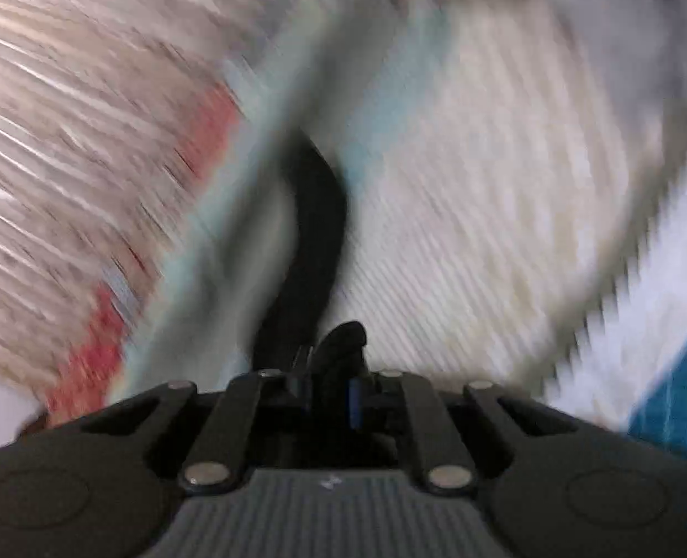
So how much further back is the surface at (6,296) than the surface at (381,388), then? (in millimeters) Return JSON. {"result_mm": 1022}
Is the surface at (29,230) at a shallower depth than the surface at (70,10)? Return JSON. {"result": false}
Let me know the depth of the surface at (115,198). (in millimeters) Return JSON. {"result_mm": 1168}
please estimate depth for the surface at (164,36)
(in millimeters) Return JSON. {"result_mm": 1047}
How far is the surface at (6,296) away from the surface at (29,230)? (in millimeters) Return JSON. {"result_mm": 269}
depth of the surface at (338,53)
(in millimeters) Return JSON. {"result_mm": 635}
